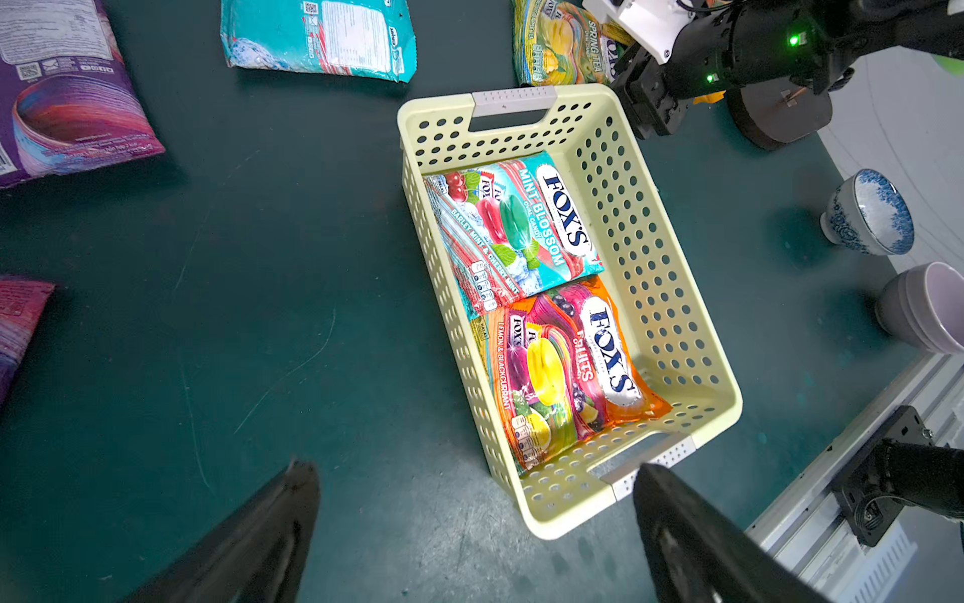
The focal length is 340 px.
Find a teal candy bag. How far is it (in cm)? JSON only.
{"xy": [353, 36], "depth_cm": 31.7}
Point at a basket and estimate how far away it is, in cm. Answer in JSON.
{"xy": [584, 132], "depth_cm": 35.0}
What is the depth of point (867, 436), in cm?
41.0
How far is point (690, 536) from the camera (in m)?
0.074
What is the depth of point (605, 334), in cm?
31.2
